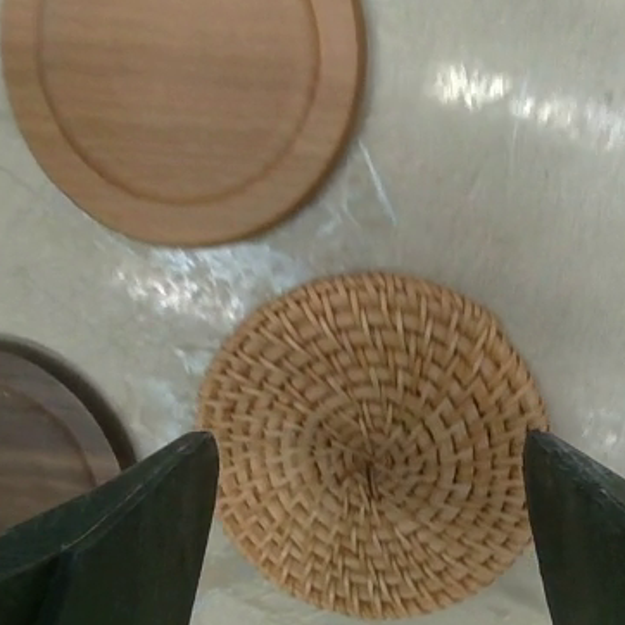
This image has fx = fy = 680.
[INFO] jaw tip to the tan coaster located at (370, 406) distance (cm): 3
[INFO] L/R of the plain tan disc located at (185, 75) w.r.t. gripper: left
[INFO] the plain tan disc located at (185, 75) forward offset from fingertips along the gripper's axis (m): 0.07
